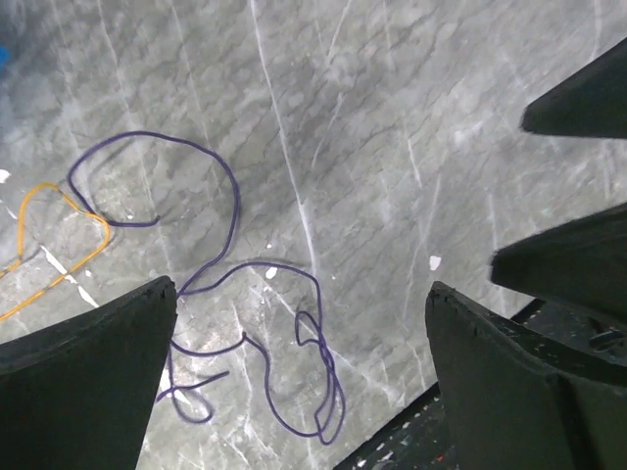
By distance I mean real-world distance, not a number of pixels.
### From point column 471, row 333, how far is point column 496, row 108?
21.3 centimeters

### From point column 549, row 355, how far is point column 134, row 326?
10.0 centimeters

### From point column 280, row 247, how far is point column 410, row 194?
8.8 centimeters

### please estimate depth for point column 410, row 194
26.3 centimeters

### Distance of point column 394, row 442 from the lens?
28.6 centimeters

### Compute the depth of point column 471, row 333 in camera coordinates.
10.3 centimeters

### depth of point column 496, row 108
27.0 centimeters

